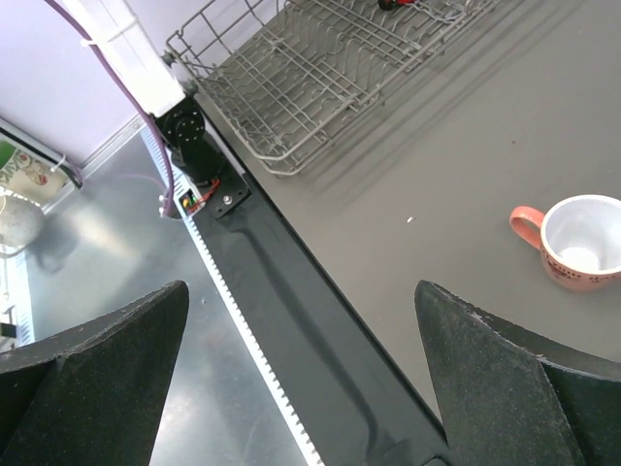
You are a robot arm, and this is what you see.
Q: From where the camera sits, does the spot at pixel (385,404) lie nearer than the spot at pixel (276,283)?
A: Yes
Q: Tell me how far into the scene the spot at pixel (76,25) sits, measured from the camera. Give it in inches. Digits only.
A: 16.5
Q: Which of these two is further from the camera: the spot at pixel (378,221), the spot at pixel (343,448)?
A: spot at pixel (378,221)
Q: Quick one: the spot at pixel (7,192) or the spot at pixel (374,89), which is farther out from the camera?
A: spot at pixel (7,192)
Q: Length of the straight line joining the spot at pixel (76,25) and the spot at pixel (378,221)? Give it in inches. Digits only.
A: 16.3
